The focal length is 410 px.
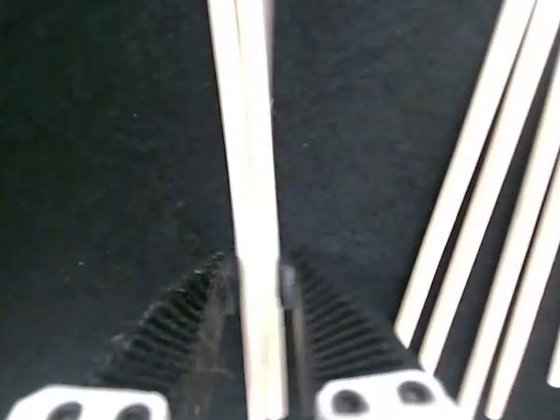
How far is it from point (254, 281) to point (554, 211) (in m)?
0.087

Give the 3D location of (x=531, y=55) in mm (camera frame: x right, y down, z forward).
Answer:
(61, -38, 101)

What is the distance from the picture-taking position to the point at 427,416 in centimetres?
7.1

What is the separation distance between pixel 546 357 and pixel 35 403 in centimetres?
14.7

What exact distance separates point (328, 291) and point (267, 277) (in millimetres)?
21

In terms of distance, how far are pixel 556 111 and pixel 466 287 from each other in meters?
0.054

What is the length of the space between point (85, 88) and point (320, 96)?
5.8 cm

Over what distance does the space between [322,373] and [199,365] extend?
0.087 ft

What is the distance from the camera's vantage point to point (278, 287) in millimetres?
120

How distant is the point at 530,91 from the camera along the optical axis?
104 mm

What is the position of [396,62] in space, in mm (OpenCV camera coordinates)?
(28, -36, 101)

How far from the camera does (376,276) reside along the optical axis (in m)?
0.123

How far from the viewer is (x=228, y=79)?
100 mm

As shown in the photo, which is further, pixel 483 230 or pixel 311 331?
pixel 483 230

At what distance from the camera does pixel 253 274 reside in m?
0.119

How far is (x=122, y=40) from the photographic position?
0.317ft

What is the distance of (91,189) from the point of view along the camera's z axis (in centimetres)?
11.0

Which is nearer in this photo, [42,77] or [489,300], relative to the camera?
[42,77]

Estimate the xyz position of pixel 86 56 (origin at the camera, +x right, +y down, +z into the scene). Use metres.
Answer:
(-0.046, -0.037, 0.098)

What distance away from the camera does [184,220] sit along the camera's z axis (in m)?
0.114
